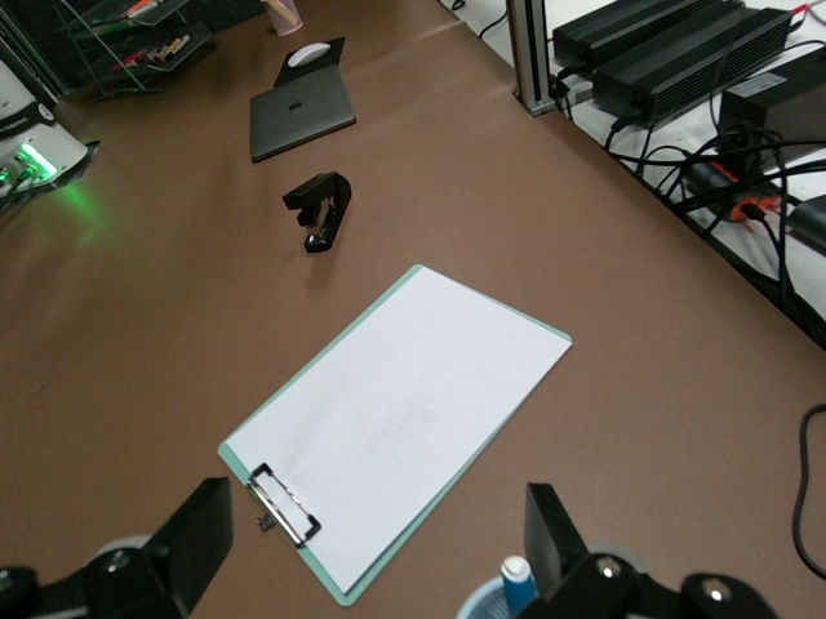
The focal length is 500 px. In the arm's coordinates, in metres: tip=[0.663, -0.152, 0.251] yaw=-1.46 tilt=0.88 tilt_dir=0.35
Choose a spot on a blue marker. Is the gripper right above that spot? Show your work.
Blue marker: pixel (516, 583)
Where the gripper would land: (474, 598)
Offset right in the picture: about 0.025 m
Offset up in the picture: about 0.002 m
Picture right, in the arm's axes = (cos(yaw), sin(yaw)) = (cos(-1.46), sin(-1.46)) = (0.111, -0.994)
Picture up, in the arm's axes = (-sin(yaw), cos(yaw)) = (0.994, 0.111)
Move = offset right * picture right + offset up * picture up = 0.025 * (0.111, -0.994) + 0.002 * (0.994, 0.111) = (0.005, -0.025) m
New position = tip + move = (0.663, -0.152) + (0.005, -0.025) = (0.668, -0.177) m
Length of the move = sqrt(0.005^2 + (-0.025)^2) = 0.025 m
Lined up (within 0.02 m)? 0.025 >= 0.02, so no
